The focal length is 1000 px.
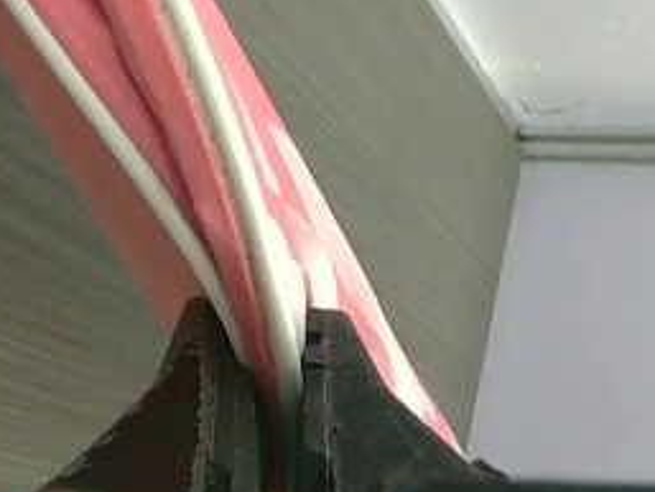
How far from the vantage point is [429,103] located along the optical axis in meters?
0.797

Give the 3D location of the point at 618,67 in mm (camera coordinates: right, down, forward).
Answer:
(251, -155, 867)

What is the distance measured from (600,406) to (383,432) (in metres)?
0.855

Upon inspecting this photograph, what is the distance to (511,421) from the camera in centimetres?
93.6

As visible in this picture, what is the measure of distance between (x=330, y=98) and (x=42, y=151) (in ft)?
0.846

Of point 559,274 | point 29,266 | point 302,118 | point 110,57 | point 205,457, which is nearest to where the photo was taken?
point 205,457

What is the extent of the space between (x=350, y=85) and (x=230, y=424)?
1.950 feet

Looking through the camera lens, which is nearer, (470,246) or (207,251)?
(207,251)

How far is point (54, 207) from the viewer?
447 mm

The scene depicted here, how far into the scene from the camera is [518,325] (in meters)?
0.968

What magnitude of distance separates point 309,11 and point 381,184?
15.4cm

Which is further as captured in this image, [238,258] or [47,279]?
[47,279]

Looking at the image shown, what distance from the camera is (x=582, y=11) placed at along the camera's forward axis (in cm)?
79.9

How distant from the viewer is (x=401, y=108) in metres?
0.750

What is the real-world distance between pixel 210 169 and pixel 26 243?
339 mm

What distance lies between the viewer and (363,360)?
117 millimetres

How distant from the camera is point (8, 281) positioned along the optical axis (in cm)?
42.6

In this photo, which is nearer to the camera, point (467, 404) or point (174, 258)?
point (174, 258)

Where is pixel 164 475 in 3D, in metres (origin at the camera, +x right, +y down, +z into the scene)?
(-0.014, 0.019, 0.084)

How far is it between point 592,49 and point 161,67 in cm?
78.8

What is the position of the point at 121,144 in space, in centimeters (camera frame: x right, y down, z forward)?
(-2.4, -1.2, 11.7)

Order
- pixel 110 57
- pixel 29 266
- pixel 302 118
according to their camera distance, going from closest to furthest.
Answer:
pixel 110 57, pixel 29 266, pixel 302 118

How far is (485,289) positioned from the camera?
935 millimetres
